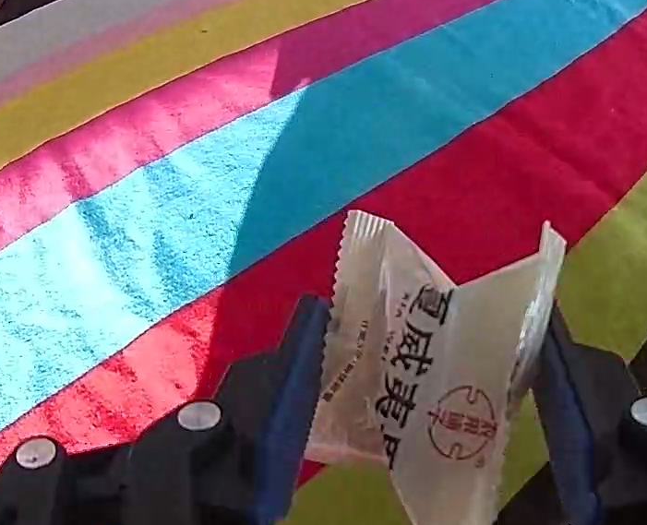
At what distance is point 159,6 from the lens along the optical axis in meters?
0.29

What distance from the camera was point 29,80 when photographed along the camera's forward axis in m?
0.25

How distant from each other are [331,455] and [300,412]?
0.122 feet

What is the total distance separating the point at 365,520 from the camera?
0.14m

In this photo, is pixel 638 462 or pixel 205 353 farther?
pixel 205 353

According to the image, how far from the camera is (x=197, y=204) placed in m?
0.21

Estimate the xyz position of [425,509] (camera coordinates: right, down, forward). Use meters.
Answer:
(0.018, 0.049, 0.104)

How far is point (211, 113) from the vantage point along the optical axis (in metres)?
0.23

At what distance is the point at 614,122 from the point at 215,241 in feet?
0.61

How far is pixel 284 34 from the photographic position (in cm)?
26.8

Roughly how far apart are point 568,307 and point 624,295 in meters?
0.02

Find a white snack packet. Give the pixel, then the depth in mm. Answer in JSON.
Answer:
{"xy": [432, 383], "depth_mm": 109}

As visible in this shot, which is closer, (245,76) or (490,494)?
(490,494)

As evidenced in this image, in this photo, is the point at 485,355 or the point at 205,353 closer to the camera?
the point at 485,355

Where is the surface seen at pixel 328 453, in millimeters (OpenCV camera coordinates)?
(0, 44, 126)

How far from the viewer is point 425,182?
21.2 centimetres

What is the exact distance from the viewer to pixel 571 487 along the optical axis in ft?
0.24
